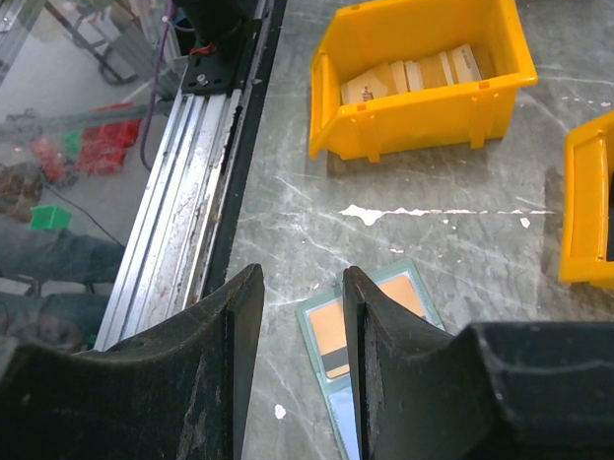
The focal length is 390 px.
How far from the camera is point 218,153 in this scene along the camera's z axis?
0.43 m

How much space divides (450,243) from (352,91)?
183mm

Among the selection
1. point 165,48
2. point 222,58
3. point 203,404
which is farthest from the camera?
point 165,48

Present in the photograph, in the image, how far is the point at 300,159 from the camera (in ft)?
1.28

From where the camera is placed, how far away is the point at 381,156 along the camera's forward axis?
36.3 cm

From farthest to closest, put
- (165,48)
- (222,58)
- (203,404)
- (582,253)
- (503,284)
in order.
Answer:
(165,48) → (222,58) → (503,284) → (582,253) → (203,404)

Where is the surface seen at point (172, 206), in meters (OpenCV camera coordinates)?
(-0.143, -0.025, 0.415)

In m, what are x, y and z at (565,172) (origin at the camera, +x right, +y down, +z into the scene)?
(0.191, -0.042, 0.279)

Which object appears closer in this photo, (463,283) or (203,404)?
(203,404)

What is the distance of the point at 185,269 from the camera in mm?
380

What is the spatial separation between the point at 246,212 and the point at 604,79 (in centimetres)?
34.3

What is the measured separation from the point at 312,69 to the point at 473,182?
19.3 cm

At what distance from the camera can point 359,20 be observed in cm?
34.2

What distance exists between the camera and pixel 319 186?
1.215 ft

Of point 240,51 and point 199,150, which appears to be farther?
point 240,51

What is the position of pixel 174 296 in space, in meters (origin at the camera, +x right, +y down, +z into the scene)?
(-0.126, 0.064, 0.372)

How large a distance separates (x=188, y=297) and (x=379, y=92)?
10.52 inches

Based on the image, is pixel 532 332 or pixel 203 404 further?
pixel 203 404

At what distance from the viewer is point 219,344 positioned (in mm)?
89

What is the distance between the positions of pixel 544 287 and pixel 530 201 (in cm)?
7.0

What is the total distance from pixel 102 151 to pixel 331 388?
111.4 cm

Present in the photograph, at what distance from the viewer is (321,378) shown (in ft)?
0.98

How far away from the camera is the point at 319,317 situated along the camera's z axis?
1.033 ft
